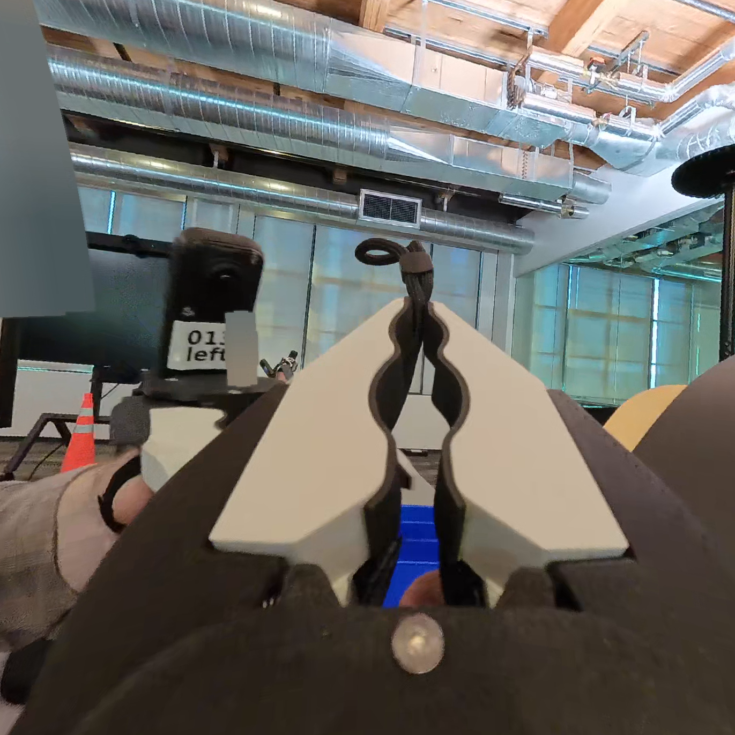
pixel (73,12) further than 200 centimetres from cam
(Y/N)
Y

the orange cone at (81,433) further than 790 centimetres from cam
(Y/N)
N

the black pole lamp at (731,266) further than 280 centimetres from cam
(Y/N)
N

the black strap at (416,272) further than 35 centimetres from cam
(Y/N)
N

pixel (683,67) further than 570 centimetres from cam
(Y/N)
N

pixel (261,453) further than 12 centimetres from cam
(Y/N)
N

